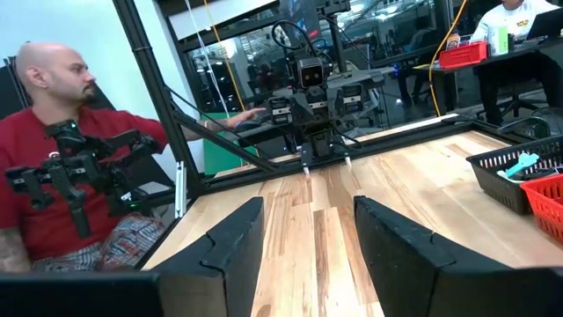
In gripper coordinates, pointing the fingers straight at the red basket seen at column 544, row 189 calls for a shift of 29.0 centimetres to the right and 9.5 centimetres down.
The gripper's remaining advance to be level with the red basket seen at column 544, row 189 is 20.3 centimetres.
